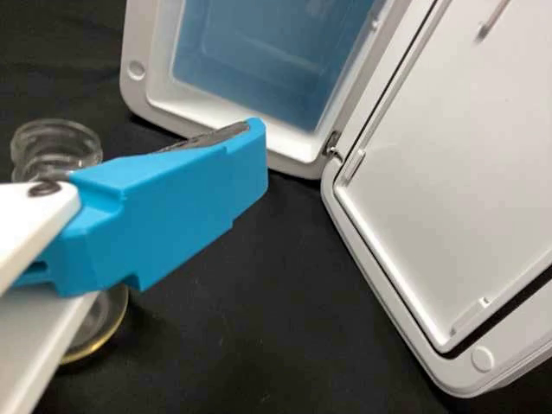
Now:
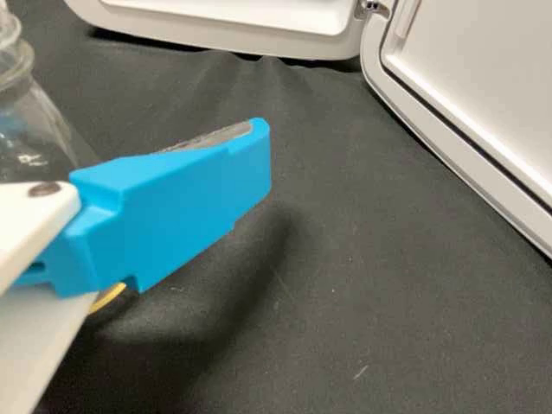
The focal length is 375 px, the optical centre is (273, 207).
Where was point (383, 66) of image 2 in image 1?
[334, 193]
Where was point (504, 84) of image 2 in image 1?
[400, 228]
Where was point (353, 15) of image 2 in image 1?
[321, 153]
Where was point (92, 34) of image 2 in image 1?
[133, 119]
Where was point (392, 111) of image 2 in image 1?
[336, 224]
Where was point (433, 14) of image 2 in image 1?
[369, 171]
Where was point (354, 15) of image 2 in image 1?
[321, 153]
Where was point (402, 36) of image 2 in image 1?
[348, 178]
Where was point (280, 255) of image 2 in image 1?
[231, 308]
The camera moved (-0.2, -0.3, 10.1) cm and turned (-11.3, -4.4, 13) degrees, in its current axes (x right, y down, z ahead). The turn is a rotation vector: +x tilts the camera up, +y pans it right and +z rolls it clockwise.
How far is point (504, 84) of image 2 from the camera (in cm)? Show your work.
Match in image 1: (400, 228)
Lens distortion: small
Corrected for the turn = (400, 228) rotated by (11.3, 4.4, -13) degrees = (428, 120)
Shift in x = 428 - 504 = -76 px
Pixels from centre = 428 - 273 = 155 px
Depth = (focal length * move right - pixels from centre * move ahead) / shift = (375 * (-0.2) - 155 * 10.1) / (-76) = (-75 - 1565.5) / (-76) = -1640.5 / (-76) = 21.6 cm
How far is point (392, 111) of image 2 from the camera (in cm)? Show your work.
Match in image 1: (336, 224)
Lens distortion: small
Corrected for the turn = (336, 224) rotated by (11.3, 4.4, -13) degrees = (361, 131)
Shift in x = 361 - 392 = -31 px
Pixels from centre = 361 - 273 = 88 px
Depth = (focal length * move right - pixels from centre * move ahead) / shift = (375 * (-0.2) - 88 * 10.1) / (-31) = (-75 - 888.8) / (-31) = -963.8 / (-31) = 31.1 cm
